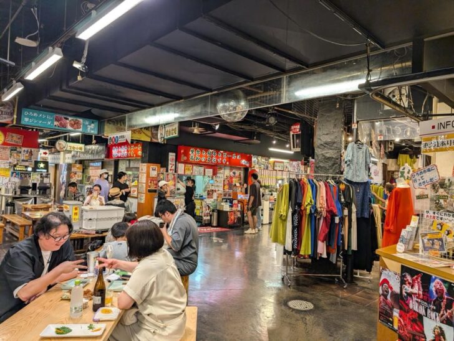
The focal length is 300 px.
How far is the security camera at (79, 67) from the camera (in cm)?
491.4
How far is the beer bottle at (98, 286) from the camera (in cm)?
214.6
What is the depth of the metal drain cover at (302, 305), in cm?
440.6
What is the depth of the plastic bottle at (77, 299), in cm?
201.4
